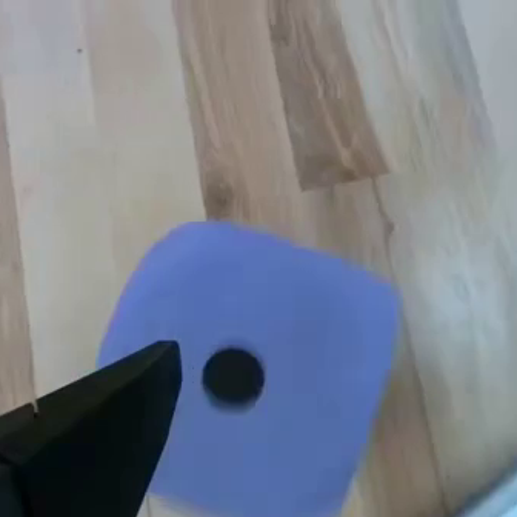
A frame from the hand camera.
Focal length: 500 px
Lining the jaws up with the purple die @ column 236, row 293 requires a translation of 3.2 centimeters to the left and 0.5 centimeters up.
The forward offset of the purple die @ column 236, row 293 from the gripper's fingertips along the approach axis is 3.0 centimeters.
